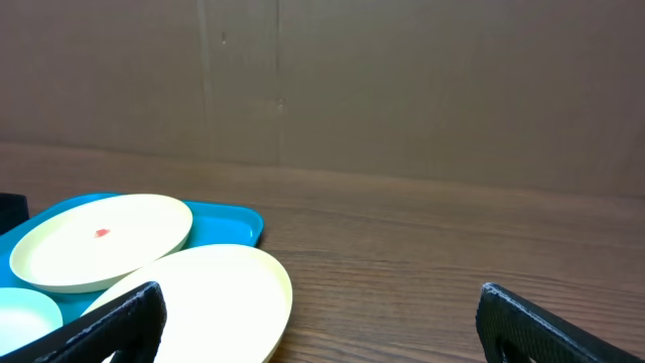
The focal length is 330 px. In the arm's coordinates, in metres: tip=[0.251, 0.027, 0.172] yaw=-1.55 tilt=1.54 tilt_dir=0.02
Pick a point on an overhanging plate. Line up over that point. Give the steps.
Overhanging plate: at (218, 296)
Where the gripper would land: below the image
Error right in the image ≈ -0.096 m
Error up in the image ≈ 0.173 m
Image right, in the arm's axes = (cos(yaw), sin(yaw)) = (cos(-1.55), sin(-1.55)) = (0.021, -1.000)
Image up, in the arm's axes = (-sin(yaw), cos(yaw)) = (1.000, 0.021)
Move = error right · image right + error up · image up = -0.096 · (0.021, -1.000) + 0.173 · (1.000, 0.021) = (0.171, 0.100) m
Target = tip + move = (0.251, 0.027) + (0.171, 0.100) = (0.422, 0.127) m
Distance to move = √(0.171² + 0.100²) = 0.198 m
Lined up to begin with (within 0.02 m)? 0.198 ≥ 0.02, so no
